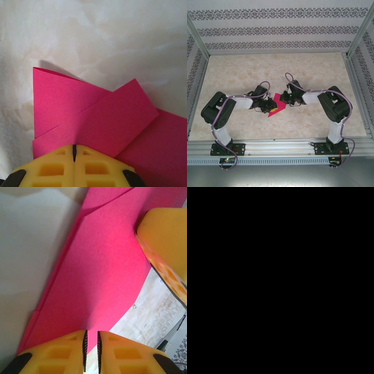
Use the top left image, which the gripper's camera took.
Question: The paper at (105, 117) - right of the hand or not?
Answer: Yes.

